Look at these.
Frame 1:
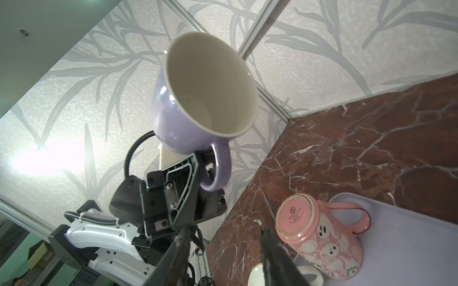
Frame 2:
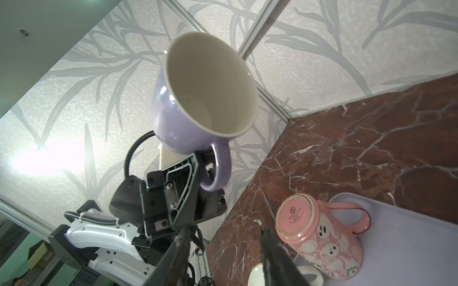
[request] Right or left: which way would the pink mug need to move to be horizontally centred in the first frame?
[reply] left
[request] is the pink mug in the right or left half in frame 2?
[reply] right
